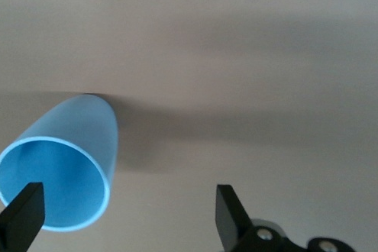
Which way should I jog the tool to line it up with the cup @ (63, 162), left or right?
left
Report the distance the cup @ (63, 162) lies ahead of the fingertips along the gripper's heading.
10.2 centimetres
